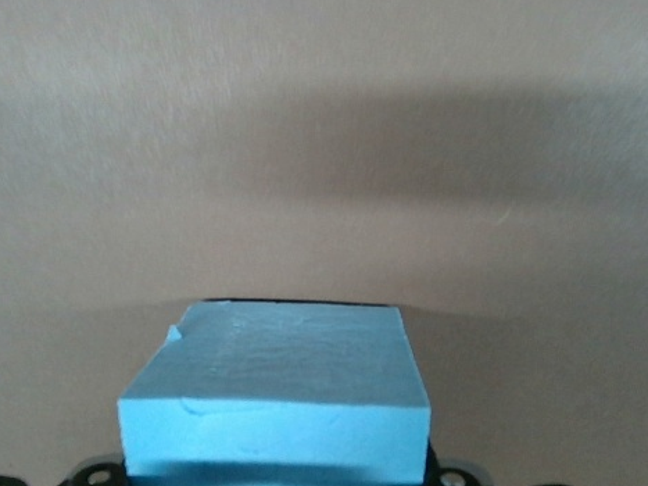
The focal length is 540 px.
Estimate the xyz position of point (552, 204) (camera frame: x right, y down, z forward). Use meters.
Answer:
(0.064, -0.011, 0.150)

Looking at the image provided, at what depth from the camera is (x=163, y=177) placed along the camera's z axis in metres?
0.151

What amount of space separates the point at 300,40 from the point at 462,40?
4.3cm

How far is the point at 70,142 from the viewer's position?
0.491ft

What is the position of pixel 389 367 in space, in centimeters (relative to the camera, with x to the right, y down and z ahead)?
(1.4, 2.7, 11.9)

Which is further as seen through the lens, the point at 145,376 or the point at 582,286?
the point at 582,286

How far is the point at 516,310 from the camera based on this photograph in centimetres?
15.6

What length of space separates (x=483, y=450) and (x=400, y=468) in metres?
0.073

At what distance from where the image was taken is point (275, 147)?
0.148 metres

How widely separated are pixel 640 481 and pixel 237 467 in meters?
0.136

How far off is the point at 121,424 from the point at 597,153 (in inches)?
5.33

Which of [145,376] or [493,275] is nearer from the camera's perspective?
[145,376]

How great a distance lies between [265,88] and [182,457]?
9.4 cm

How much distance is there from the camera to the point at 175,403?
0.101m

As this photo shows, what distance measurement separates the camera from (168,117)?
0.484ft

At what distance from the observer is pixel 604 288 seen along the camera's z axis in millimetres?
154

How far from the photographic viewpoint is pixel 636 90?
142 millimetres

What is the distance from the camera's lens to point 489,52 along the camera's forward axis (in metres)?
0.142

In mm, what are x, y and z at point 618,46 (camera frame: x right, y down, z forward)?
(77, -52, 140)

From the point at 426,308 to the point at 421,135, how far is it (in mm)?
50

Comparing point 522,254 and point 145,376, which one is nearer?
point 145,376
